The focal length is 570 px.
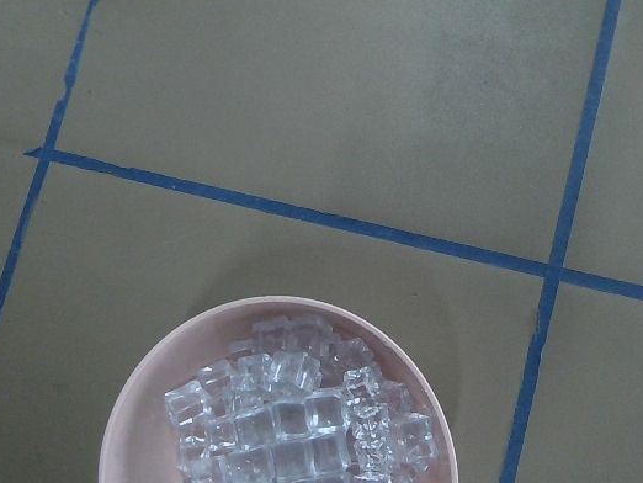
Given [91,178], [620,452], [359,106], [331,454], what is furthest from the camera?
[91,178]

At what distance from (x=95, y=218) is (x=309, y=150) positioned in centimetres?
17.8

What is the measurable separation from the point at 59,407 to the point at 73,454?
3.6 centimetres

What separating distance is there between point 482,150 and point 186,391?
0.873 ft

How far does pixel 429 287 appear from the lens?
0.407 m

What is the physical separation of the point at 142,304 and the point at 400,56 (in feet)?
0.899

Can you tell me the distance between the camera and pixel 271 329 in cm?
36.2

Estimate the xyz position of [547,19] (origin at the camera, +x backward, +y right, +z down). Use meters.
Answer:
(-0.419, 0.168, -0.166)

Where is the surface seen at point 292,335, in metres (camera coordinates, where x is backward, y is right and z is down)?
(-0.357, -0.018, 0.059)

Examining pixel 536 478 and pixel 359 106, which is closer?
pixel 536 478

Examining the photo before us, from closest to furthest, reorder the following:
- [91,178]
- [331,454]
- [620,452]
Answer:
[331,454] < [620,452] < [91,178]

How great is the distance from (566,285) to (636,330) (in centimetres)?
5.5

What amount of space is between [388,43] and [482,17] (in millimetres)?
73

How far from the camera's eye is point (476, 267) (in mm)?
403

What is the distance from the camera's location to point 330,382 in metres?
0.357

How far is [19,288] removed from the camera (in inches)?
18.06

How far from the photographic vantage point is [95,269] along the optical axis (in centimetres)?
45.0

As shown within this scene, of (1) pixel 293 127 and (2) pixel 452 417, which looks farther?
(1) pixel 293 127

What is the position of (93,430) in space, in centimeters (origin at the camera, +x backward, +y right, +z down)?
(-43.4, -17.1, 14.2)

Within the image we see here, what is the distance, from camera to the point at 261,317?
353 millimetres

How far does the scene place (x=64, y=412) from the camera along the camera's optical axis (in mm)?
439

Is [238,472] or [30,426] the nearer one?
[238,472]

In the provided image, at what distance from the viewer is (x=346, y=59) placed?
440mm
